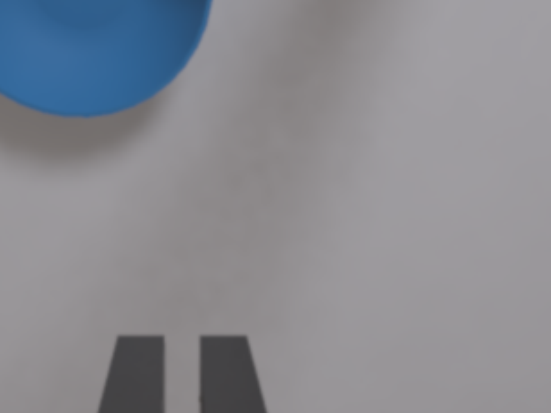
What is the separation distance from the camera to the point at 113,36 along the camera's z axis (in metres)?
0.357

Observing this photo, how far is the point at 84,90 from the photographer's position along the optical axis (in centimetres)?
34.9

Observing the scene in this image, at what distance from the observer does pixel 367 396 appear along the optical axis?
53.7 cm

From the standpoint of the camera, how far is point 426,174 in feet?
1.461
